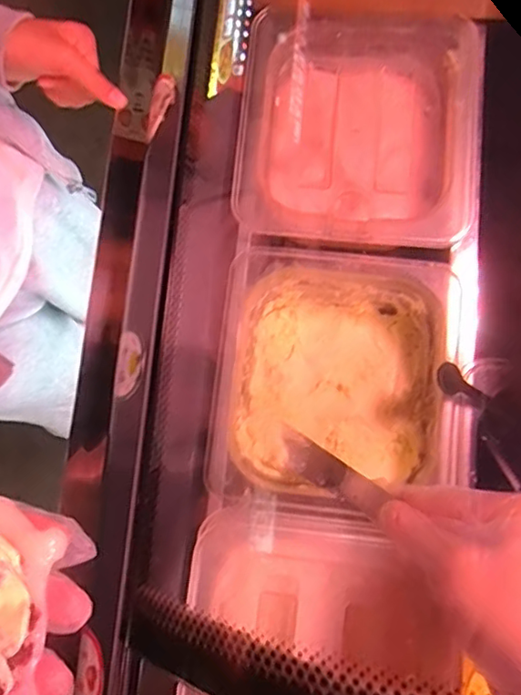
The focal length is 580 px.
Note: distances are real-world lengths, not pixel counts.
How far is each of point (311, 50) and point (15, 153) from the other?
25.9 centimetres

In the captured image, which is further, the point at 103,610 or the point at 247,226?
the point at 247,226

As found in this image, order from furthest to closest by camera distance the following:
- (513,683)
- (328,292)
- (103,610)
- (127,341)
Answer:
1. (328,292)
2. (127,341)
3. (103,610)
4. (513,683)

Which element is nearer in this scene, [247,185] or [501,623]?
[501,623]

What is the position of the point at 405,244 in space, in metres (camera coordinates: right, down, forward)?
(0.097, -0.069, 0.383)

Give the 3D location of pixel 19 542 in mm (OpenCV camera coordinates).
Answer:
(-116, 94, 280)

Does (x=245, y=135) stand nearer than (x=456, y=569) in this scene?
No

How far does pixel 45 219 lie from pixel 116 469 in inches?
12.75

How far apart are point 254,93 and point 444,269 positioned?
0.18 meters

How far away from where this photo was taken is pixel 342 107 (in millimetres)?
405

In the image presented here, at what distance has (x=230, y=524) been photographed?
0.36 meters

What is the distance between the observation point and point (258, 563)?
0.36 meters

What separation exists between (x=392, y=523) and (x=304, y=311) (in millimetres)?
189

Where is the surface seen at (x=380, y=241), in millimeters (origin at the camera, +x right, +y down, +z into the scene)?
(80, -71, 384)

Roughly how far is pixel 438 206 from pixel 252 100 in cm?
15.1

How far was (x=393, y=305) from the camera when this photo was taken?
1.405 ft

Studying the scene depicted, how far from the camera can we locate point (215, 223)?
0.43 metres

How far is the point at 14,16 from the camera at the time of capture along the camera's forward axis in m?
0.42

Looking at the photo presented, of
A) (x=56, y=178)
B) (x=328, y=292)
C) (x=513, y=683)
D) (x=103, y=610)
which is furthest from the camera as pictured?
(x=56, y=178)

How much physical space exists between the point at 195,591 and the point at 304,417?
13.8cm

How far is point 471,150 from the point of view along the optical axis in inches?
15.18

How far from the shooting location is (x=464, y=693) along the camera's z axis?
220 millimetres

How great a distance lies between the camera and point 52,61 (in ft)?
1.39
